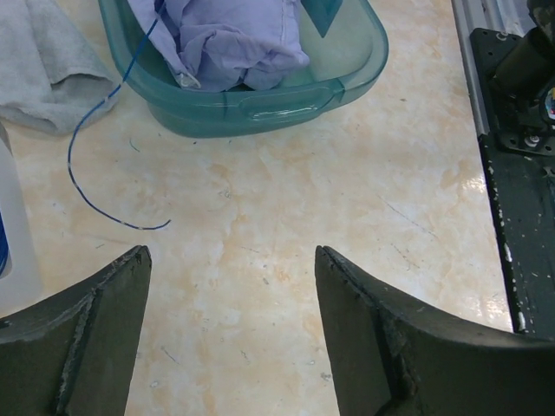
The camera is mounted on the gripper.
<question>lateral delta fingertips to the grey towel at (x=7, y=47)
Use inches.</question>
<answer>Estimate: 8.1 in left.</answer>
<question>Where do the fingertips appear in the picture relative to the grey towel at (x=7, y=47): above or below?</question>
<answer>In the picture, the fingertips are below the grey towel at (x=7, y=47).</answer>
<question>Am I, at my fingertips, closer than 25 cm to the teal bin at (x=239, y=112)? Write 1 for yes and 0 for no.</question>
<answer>1</answer>
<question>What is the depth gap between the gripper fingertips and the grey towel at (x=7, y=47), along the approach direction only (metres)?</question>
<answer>Close to 0.250 m.</answer>
